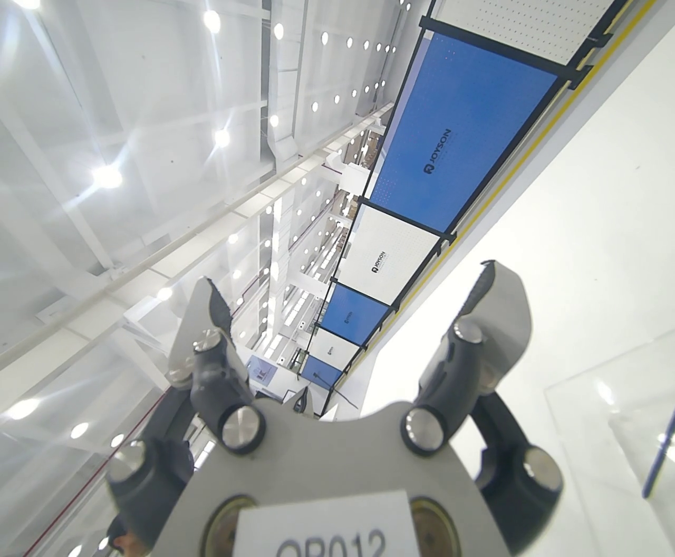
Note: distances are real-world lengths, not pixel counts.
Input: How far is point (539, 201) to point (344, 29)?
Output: 6.46 meters
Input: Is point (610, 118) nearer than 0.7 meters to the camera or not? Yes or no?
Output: yes
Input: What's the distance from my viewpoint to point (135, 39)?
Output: 2.58 meters
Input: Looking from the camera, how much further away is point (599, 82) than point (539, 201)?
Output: 0.95 meters
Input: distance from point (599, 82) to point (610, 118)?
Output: 1.71 meters
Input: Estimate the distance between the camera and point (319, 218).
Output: 6.47 meters
